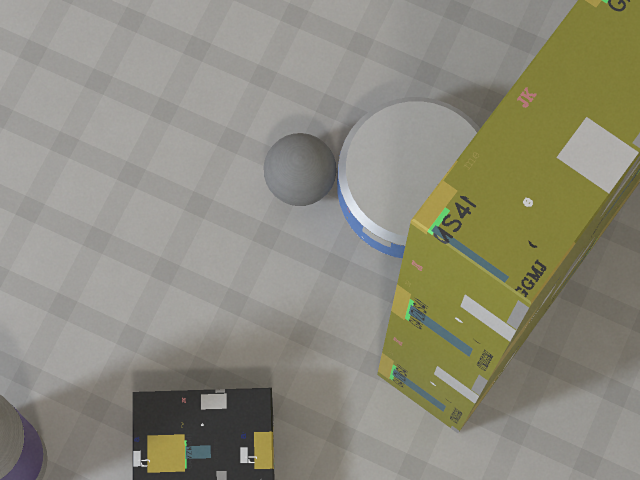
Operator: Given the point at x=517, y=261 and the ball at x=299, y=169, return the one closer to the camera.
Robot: point at x=517, y=261
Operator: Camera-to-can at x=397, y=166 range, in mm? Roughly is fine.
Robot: 877
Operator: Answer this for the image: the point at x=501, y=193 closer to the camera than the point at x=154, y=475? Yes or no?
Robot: yes
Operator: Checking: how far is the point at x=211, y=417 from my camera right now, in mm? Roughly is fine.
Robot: 844
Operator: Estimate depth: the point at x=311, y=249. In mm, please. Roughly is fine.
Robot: 900
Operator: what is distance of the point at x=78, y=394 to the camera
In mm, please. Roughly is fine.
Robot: 877
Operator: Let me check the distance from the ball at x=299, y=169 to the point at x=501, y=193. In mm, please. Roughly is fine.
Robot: 283
